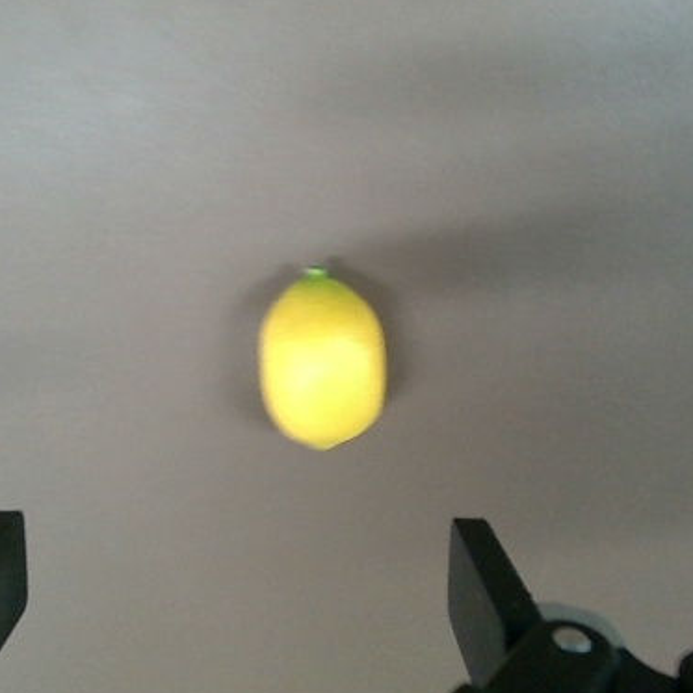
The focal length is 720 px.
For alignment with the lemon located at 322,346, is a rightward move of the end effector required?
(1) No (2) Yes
(2) Yes
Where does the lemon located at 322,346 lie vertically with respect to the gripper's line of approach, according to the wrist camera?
up: 0.015 meters
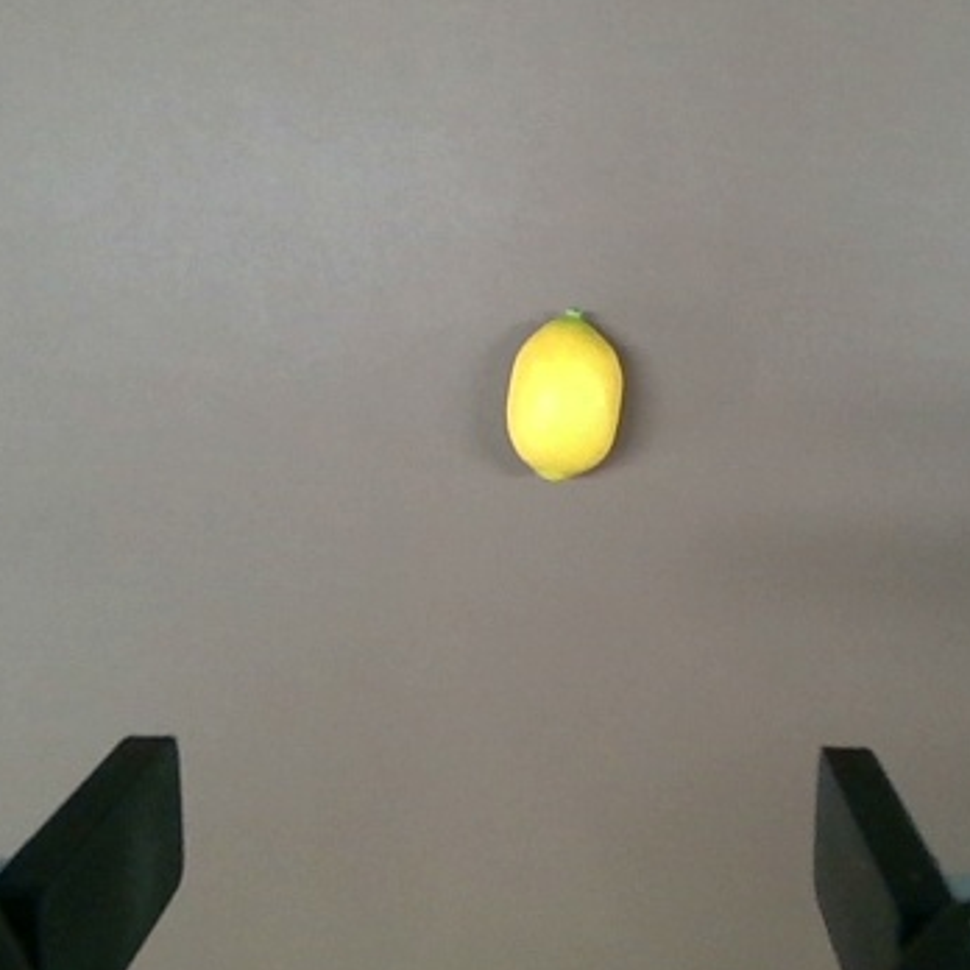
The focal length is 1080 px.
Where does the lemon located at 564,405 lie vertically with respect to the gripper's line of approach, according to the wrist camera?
up: 0.018 meters
